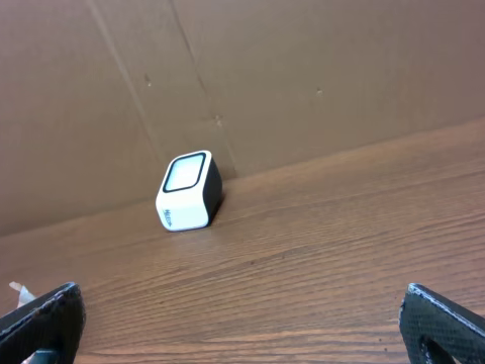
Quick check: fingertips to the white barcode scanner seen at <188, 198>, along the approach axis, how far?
0.384 m in the pointing direction.
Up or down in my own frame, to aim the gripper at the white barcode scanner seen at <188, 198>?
To aim directly at the white barcode scanner seen at <188, 198>, the end effector must shift, in its own frame, down.
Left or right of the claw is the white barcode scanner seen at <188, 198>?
For the white barcode scanner seen at <188, 198>, it's left.
